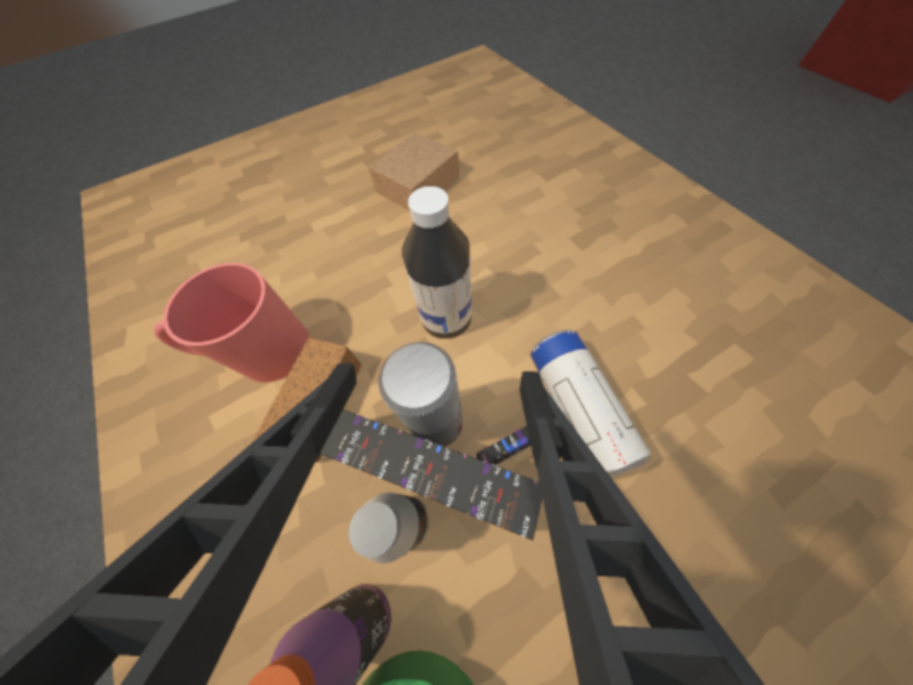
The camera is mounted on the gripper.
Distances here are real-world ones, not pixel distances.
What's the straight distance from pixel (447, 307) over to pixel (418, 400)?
13.4 cm
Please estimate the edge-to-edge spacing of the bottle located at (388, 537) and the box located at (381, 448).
0.5 cm
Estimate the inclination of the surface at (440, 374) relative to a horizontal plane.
0°
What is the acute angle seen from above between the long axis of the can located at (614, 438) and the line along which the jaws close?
68°
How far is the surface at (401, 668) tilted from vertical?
0°
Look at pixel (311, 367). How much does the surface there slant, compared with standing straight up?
90°
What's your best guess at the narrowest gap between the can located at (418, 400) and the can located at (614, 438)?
8.6 cm
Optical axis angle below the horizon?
63°
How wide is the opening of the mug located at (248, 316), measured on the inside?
8.4 cm
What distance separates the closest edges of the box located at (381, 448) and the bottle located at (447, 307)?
12.3 cm
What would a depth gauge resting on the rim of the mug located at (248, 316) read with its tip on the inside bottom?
9.5 cm
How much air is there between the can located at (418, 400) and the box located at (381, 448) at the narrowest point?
0.5 cm
